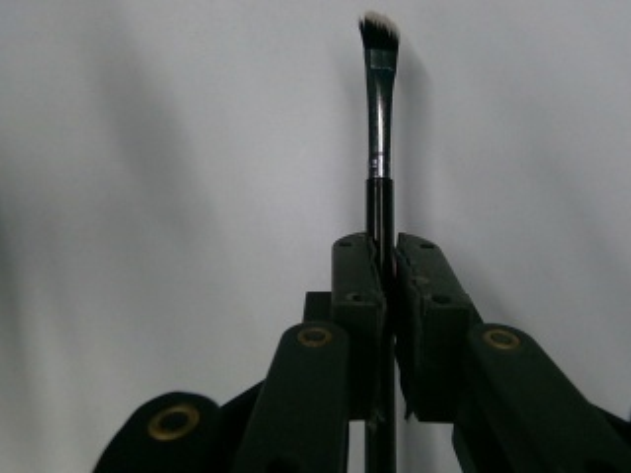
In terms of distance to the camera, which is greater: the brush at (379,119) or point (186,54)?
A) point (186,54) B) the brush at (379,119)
A
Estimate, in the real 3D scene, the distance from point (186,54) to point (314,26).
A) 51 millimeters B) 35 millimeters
A
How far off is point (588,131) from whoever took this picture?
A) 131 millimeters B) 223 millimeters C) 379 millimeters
A
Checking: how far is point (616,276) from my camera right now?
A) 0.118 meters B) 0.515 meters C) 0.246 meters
A
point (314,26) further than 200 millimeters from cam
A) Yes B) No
B
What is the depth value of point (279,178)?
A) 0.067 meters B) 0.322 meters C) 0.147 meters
C
